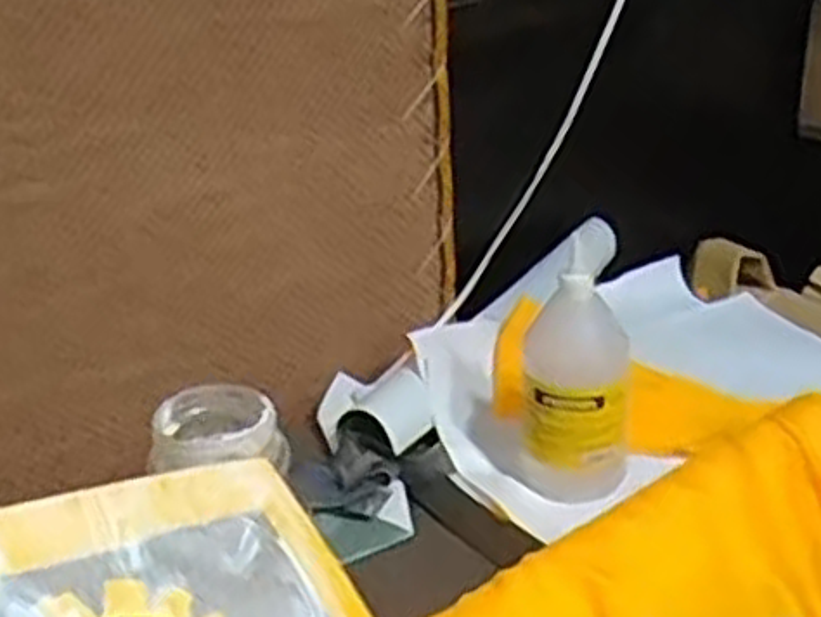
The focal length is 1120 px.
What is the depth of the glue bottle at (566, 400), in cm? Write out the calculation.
Opposite edges: (582, 274), (569, 502)
Real size ≈ 16.9 cm
Apparent size = sqrt((582 - 569)^2 + (502 - 274)^2) = 228 px
Distance from the camera = focal length * real size / apparent size = 1120 * 16.9 / 228 = 83.0 cm
